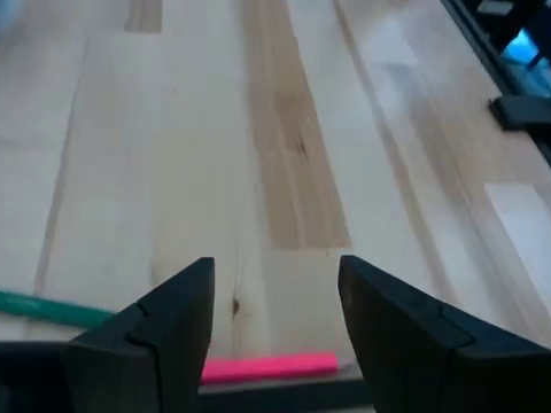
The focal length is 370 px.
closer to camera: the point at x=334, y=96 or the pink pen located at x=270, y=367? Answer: the pink pen located at x=270, y=367
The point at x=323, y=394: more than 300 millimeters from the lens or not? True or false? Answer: false
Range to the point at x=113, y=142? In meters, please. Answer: 0.18 meters
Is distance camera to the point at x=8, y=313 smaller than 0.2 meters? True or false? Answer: true
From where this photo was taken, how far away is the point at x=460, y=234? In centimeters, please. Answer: 20 centimeters
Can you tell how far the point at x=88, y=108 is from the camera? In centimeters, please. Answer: 19 centimeters
